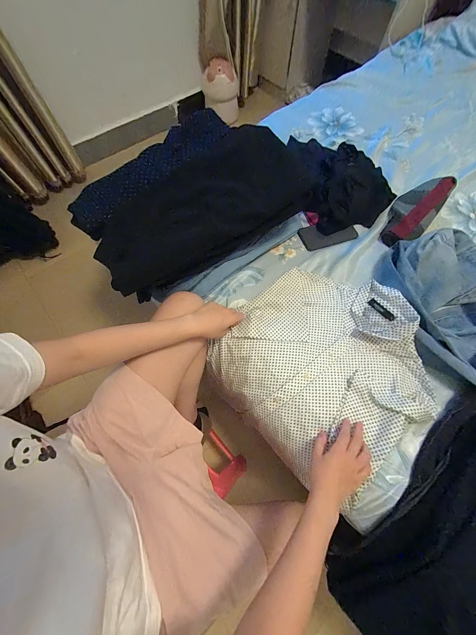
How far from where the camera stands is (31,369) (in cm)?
29.6

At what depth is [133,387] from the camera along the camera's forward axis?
436 mm

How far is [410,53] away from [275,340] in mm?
1538

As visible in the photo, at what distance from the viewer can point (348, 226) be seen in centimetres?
70.4

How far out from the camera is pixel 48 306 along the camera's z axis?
137.0cm

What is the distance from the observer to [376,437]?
0.454 meters

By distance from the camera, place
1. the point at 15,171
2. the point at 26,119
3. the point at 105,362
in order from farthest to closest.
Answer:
1. the point at 15,171
2. the point at 26,119
3. the point at 105,362

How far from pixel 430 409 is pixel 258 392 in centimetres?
35.4

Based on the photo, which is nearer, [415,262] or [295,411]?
[295,411]

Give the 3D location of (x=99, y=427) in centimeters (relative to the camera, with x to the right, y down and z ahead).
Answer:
(-24.7, 19.5, 42.3)

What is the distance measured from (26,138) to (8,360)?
4.548 ft

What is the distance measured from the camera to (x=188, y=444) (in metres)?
0.498

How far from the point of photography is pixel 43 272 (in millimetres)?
1264

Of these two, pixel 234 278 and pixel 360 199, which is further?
pixel 360 199

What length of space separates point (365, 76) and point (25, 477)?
161.5 cm

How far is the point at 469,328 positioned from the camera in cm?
55.5

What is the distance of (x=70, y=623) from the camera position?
0.598ft

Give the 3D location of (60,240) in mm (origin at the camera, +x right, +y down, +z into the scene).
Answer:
(-905, -394, 1213)

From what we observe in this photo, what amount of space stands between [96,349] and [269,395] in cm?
34.6

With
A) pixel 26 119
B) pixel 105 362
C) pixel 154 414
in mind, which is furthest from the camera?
pixel 26 119

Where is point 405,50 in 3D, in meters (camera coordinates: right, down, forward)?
(0.763, -1.217, 1.085)

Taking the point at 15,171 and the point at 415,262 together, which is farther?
the point at 15,171

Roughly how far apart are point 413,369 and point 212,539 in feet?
1.695
